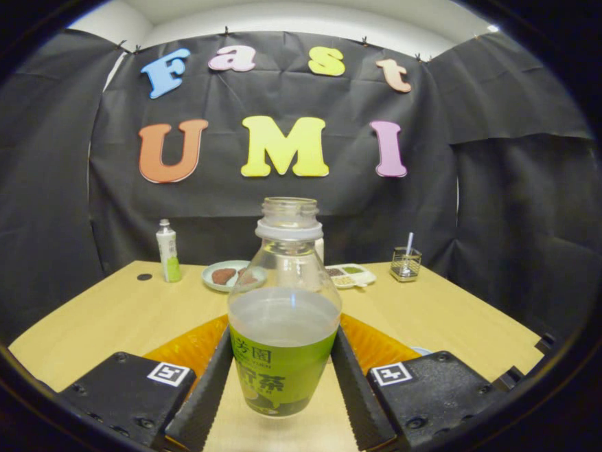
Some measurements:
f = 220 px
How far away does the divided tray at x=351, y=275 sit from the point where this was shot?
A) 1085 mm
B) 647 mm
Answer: B
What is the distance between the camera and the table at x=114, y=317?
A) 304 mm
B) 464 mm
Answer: A
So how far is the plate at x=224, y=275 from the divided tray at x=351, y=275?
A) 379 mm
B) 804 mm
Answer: A
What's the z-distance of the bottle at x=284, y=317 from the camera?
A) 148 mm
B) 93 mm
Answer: B
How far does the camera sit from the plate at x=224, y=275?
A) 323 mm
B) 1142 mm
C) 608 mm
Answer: C
